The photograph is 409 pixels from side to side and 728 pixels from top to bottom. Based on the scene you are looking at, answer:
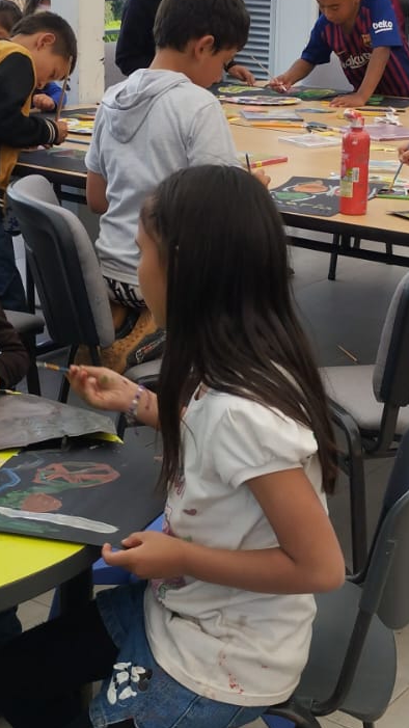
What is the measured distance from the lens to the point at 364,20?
501 cm

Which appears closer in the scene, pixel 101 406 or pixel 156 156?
pixel 101 406

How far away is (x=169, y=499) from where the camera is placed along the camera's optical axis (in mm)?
1626

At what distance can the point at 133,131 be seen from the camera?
2970 mm

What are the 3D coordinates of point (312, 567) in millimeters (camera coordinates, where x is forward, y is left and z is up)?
(1525, -132, -246)

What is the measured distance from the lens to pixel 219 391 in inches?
60.1

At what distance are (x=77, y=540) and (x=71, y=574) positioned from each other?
0.14ft

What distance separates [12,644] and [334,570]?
0.59m

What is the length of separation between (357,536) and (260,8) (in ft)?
23.0

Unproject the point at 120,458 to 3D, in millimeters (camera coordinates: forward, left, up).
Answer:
(1786, 118, -133)

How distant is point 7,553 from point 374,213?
1.89 meters

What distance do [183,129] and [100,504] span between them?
1466 mm

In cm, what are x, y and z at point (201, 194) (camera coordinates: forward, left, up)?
(153, 0, 21)

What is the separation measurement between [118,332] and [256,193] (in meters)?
1.64

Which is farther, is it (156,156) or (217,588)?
(156,156)

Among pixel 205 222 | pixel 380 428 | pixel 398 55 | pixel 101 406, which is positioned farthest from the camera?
pixel 398 55

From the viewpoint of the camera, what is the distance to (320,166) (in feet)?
12.1

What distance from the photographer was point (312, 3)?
8.86 m

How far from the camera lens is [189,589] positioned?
64.3 inches

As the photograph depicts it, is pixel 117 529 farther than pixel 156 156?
No

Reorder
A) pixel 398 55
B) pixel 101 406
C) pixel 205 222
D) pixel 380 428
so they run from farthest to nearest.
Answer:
1. pixel 398 55
2. pixel 380 428
3. pixel 101 406
4. pixel 205 222

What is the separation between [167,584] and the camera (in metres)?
1.67

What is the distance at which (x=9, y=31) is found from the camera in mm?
4671
